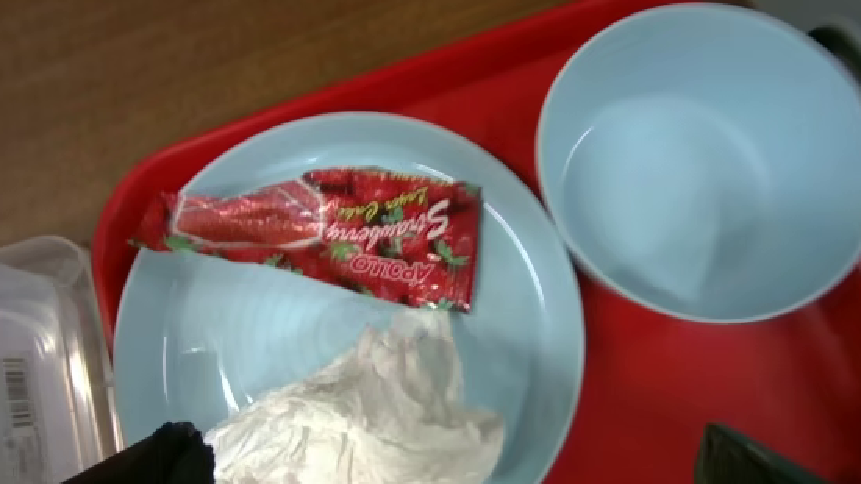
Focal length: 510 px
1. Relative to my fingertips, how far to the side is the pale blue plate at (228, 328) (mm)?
Left: 95 millimetres.
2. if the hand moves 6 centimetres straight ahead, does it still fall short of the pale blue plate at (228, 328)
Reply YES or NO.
YES.
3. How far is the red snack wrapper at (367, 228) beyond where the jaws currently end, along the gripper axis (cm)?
Approximately 12.7 centimetres.
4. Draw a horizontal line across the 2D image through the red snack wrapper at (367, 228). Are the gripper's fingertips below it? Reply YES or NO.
YES.
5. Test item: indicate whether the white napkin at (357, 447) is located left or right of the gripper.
Left.
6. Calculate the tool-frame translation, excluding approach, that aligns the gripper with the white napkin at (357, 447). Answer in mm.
Left: 29 millimetres, then down: 44 millimetres.
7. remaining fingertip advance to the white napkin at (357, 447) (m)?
Approximately 0.044 metres.
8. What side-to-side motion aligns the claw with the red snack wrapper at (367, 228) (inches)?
Left: 1.4 inches.
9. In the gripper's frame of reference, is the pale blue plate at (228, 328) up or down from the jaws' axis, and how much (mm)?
Down: 45 millimetres.
